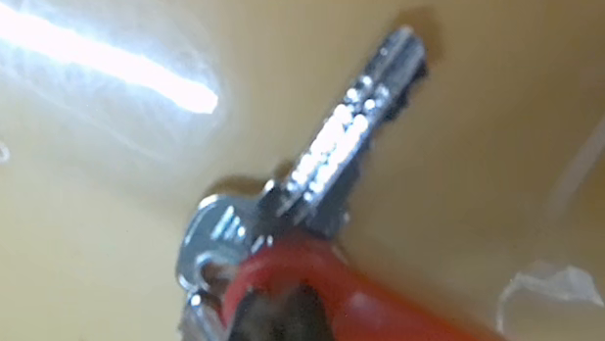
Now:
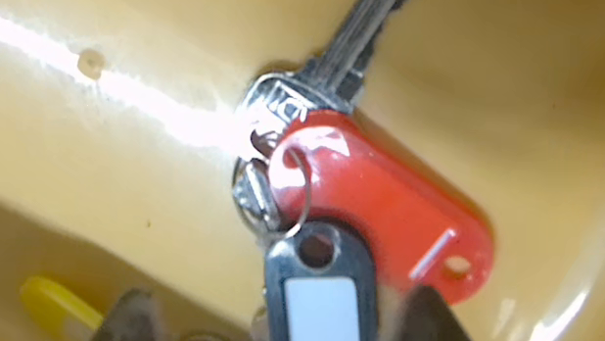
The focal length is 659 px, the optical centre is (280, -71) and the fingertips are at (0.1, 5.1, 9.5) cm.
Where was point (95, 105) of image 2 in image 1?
[1, 205]
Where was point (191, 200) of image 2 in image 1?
[135, 319]
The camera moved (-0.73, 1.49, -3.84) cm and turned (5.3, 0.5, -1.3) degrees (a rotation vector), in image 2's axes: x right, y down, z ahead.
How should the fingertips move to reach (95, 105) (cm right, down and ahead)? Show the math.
Same point in image 1: (1, 205)
Lens distortion: small
Without the rotation = (1, 205) rotated by (-5.3, -0.5, 1.3) degrees = (-26, 274)
Shift in y = 274 − 105 = 169 px
Pixels from centre = 274 − (-71) = 345 px
Depth = (focal length × move down − pixels from centre × move ahead) ÷ shift = (659 × 1.49 − 345 × (-3.84)) ÷ 169 = (981.91 − (-1324.8)) ÷ 169 = 2306.71 ÷ 169 = 13.6 cm
Right of the camera ≈ -3.8 cm
Down from the camera ≈ 3.4 cm
Offset = (right, down, depth) − fingertips = (-3.8, 3.4, 13.6) − (0.1, 5.1, 9.5) = (-3.9, -1.7, 4.1) cm
Between the fingers? no
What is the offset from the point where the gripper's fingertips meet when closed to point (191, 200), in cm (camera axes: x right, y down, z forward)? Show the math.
Same point in image 1: (135, 319)
Lens distortion: small
Without the rotation = (135, 319) rotated by (-5.3, -0.5, 1.3) degrees = (110, 404)
Shift in y = 404 − 200 = 204 px
Pixels from centre = 404 − (-71) = 475 px
Depth = (focal length × move down − pixels from centre × move ahead) ÷ shift = (659 × 1.49 − 475 × (-3.84)) ÷ 204 = (981.91 − (-1824)) ÷ 204 = 2805.91 ÷ 204 = 13.8 cm
Right of the camera ≈ -1.8 cm
Down from the camera ≈ 5.2 cm
Offset = (right, down, depth) − fingertips = (-1.8, 5.2, 13.8) − (0.1, 5.1, 9.5) = (-1.9, 0.1, 4.3) cm
Between the fingers? no
